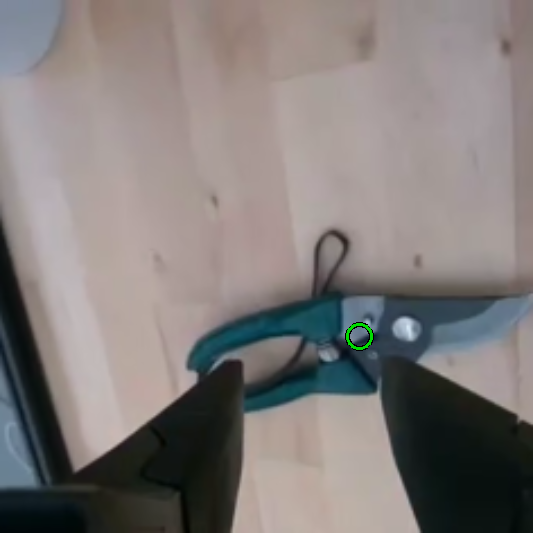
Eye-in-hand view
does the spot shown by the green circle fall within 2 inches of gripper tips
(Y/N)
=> N.
